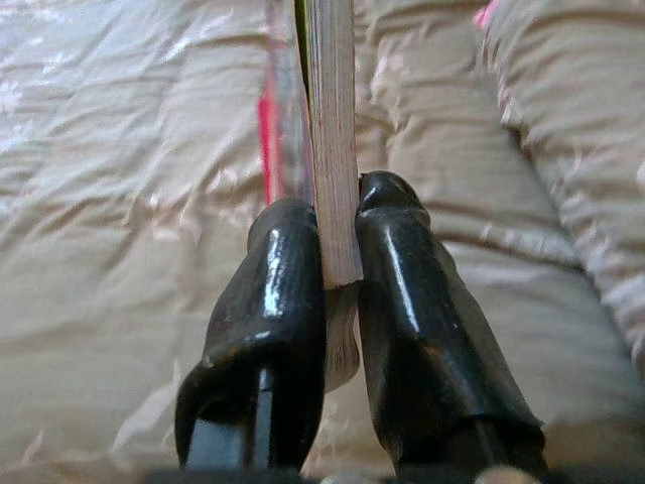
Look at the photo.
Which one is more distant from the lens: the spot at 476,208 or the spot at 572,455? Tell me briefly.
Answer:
The spot at 476,208, by depth.
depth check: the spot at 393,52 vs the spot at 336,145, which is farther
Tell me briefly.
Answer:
The spot at 393,52, it's more distant.
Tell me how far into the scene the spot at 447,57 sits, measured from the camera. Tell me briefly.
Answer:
Around 51.8 centimeters.
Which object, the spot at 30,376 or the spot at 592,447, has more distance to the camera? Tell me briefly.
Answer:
The spot at 30,376 lies farther out.
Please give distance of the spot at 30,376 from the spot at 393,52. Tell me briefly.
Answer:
approx 53.4 centimeters
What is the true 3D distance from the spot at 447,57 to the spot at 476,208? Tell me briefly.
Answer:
26.1 centimeters or so.
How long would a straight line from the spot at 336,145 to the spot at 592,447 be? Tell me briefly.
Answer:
roughly 27.9 centimeters
